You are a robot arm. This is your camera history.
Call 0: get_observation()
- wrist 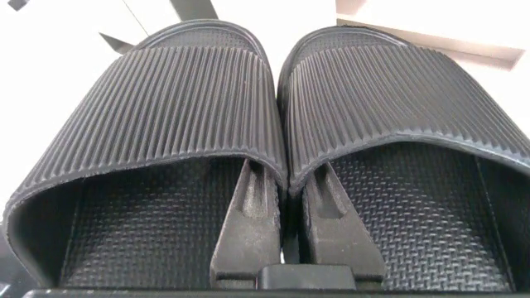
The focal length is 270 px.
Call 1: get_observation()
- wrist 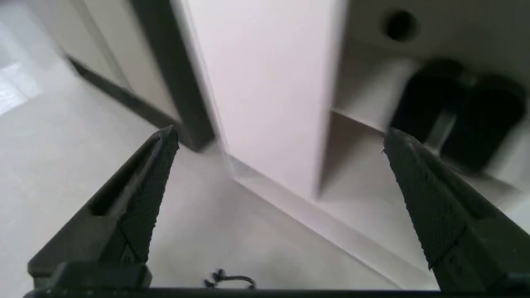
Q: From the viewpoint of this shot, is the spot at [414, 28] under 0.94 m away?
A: Yes.
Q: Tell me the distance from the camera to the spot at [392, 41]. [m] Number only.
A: 0.478
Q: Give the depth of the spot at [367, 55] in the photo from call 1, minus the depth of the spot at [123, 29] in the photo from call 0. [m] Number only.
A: -0.234
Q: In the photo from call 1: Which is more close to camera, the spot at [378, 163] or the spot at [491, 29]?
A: spot at [491, 29]
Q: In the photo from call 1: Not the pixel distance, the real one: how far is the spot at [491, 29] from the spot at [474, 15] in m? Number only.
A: 0.031
